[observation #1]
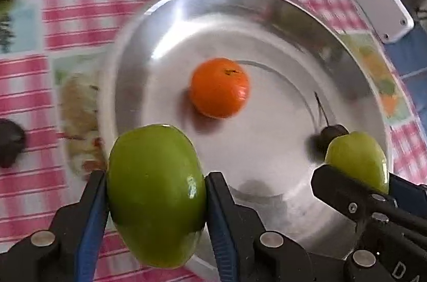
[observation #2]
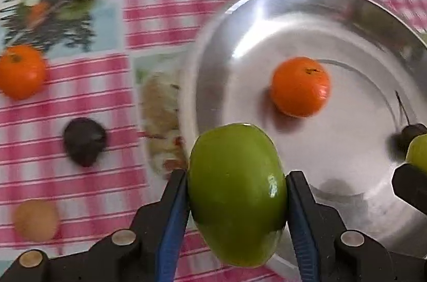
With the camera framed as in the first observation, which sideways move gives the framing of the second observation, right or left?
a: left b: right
a
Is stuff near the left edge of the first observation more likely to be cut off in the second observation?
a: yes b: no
b
